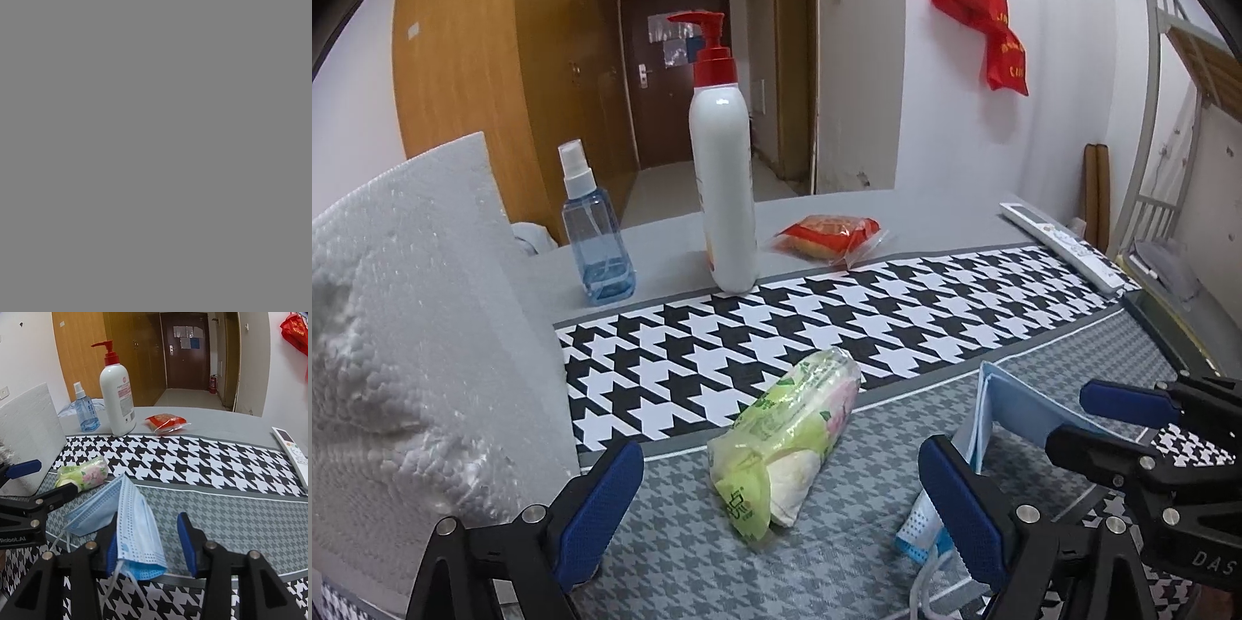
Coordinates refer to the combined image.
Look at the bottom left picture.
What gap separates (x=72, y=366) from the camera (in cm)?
112.2

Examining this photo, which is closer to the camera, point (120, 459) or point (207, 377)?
point (120, 459)

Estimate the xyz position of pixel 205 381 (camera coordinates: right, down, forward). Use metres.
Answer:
(1.220, -2.017, 3.079)

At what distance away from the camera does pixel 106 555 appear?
0.214 feet

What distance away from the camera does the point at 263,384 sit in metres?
0.846

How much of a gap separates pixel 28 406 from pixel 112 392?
154mm

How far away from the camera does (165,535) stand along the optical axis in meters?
0.149

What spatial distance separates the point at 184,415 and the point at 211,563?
352 millimetres

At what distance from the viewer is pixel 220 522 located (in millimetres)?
152

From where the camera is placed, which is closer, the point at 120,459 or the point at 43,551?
the point at 43,551

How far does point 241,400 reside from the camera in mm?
1449

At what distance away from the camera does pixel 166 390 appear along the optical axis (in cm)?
328.9

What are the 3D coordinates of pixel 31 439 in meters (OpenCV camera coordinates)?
(-0.209, -0.051, 0.197)

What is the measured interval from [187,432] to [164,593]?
273 mm

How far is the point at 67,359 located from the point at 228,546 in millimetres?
1763

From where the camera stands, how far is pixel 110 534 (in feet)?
0.265

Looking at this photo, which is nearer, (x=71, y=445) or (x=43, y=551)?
(x=43, y=551)

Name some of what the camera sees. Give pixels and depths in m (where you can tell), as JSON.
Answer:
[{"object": "blue mask", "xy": [135, 519]}, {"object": "grey-checked cloth", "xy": [237, 519], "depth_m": 0.151}]
